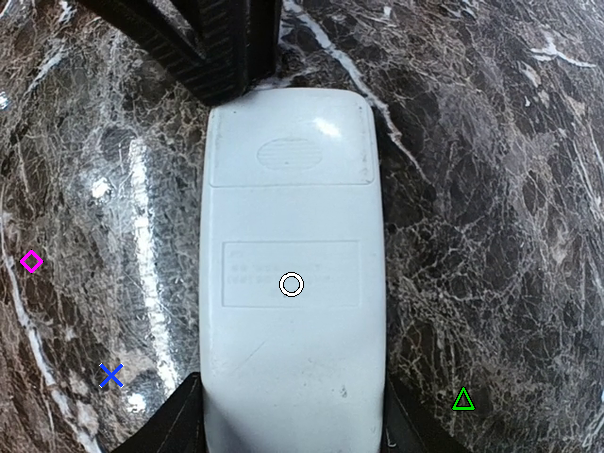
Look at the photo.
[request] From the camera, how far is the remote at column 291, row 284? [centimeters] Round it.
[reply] Relative to the camera, the remote at column 291, row 284 sits at a depth of 9 centimetres.
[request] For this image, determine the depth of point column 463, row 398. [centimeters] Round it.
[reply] Point column 463, row 398 is at a depth of 10 centimetres.
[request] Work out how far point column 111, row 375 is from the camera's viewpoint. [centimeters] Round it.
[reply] Relative to the camera, point column 111, row 375 sits at a depth of 10 centimetres.
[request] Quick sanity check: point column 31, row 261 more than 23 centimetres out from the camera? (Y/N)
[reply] N
